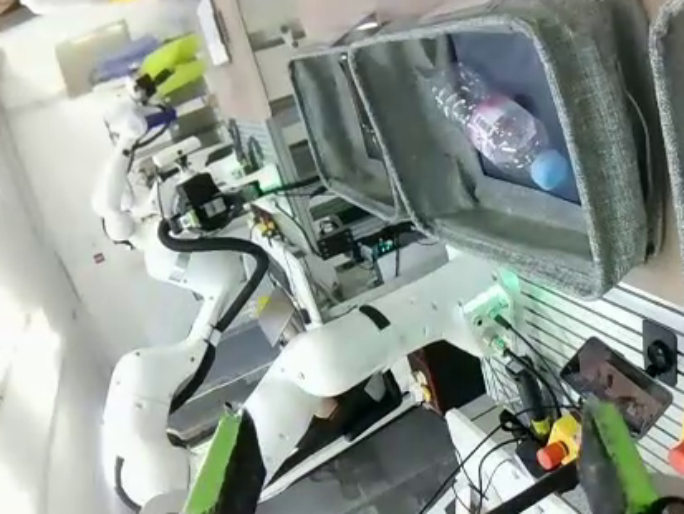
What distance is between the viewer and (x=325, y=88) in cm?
92.4

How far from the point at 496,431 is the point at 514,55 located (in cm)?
88.9

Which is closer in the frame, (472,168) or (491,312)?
(472,168)

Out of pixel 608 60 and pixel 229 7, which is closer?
pixel 608 60

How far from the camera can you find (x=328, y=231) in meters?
2.337

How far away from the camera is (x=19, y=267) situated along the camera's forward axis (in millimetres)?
4270

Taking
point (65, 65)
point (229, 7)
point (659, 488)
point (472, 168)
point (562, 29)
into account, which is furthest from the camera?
point (65, 65)

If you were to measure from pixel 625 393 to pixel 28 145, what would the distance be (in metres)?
5.963

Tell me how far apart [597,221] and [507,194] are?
8.93 inches

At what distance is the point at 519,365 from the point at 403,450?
3703 mm

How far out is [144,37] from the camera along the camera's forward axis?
5404 millimetres

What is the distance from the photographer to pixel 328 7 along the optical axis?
0.875m

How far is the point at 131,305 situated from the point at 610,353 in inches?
227.60

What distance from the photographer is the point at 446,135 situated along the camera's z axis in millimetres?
639

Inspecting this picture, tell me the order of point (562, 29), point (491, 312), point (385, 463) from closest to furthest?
point (562, 29) < point (491, 312) < point (385, 463)

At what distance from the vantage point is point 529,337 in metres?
0.990

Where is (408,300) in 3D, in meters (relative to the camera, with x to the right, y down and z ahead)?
(0.111, 0.074, 0.998)

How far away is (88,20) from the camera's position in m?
5.242

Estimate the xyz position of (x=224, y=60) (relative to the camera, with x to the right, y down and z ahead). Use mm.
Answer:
(-538, -873, 2553)

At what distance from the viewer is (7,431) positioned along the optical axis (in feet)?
9.302

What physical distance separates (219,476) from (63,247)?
614.7 centimetres

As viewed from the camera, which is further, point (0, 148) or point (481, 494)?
point (0, 148)

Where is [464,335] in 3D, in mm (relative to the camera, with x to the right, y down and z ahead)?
(211, 137, 1016)
